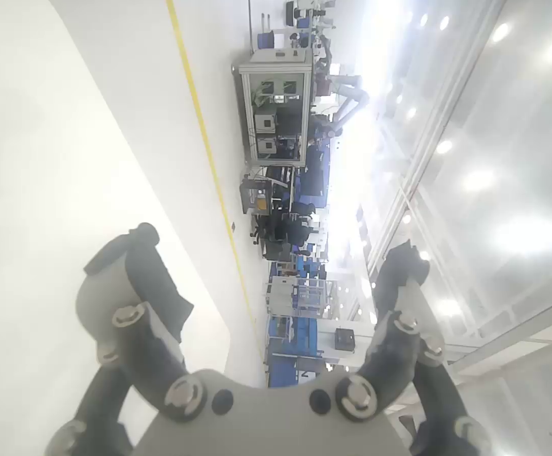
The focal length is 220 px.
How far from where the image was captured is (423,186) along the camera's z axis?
5855mm

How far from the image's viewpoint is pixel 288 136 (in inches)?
128.97

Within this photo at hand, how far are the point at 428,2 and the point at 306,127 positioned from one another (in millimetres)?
4120

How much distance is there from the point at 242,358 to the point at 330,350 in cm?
343.7

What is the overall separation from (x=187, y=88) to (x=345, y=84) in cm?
232.4

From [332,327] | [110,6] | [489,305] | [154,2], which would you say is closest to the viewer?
[110,6]

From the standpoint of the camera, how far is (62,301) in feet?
0.822

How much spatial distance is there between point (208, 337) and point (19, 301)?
0.558 m

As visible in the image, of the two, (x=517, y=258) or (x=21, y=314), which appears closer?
(x=21, y=314)

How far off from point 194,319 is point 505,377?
6.326m

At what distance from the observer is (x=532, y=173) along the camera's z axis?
3571 millimetres

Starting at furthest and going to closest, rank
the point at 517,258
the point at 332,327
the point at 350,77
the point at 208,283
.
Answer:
the point at 332,327
the point at 517,258
the point at 350,77
the point at 208,283

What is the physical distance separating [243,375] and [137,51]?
4.553 metres

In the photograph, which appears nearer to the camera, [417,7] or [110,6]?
[110,6]

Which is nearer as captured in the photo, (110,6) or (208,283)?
(110,6)

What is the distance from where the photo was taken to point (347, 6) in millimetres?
4510

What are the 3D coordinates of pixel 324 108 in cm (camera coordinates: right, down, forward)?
(81.2, -194.5, 385.2)

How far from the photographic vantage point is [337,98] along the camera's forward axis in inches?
140.95

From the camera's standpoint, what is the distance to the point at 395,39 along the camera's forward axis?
4.876 m

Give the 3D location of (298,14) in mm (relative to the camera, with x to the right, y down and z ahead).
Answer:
(427, -3973, 4482)

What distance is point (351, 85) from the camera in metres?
3.214

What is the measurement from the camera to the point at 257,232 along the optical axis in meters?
4.177

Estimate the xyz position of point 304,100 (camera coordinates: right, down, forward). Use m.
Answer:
(0.366, -1.598, 2.968)
